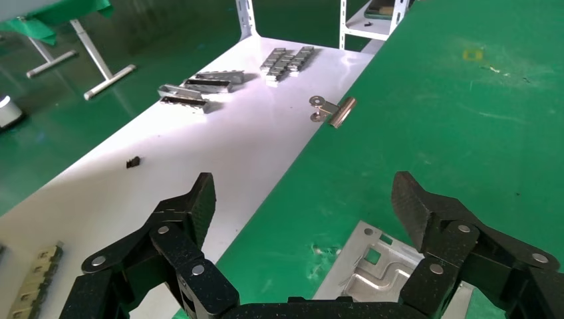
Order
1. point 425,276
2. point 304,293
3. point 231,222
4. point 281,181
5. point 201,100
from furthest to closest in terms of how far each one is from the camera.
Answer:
point 201,100, point 231,222, point 281,181, point 304,293, point 425,276

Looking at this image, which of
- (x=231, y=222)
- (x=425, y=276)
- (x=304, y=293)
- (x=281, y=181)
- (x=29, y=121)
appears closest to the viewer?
(x=425, y=276)

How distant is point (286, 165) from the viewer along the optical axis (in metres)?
0.523

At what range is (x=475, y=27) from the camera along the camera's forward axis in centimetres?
57.2

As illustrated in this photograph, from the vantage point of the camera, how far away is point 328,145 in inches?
15.36

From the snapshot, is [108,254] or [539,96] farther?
[539,96]

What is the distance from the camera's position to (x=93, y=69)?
2.354 meters

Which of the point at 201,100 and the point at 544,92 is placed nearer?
the point at 544,92

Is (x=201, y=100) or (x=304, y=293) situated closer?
(x=304, y=293)

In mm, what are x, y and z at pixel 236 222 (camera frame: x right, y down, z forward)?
(-72, 93, 450)

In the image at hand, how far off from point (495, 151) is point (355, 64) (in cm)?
44.7

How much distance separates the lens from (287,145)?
55.6 cm

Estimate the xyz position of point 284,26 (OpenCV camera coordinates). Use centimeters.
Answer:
(1.4, -114.6, 242.1)

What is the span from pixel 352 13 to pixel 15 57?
10.065ft

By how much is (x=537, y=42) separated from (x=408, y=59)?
0.762ft

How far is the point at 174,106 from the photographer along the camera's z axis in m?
0.679

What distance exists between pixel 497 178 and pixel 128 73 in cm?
250.6

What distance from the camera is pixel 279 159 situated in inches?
20.97

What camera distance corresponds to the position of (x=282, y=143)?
0.559 meters

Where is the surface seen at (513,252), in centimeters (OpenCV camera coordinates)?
(7.6, 3.0, 9.5)

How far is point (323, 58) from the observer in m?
0.763

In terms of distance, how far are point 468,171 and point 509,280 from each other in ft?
0.936

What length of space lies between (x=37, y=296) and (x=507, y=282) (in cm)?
51.5
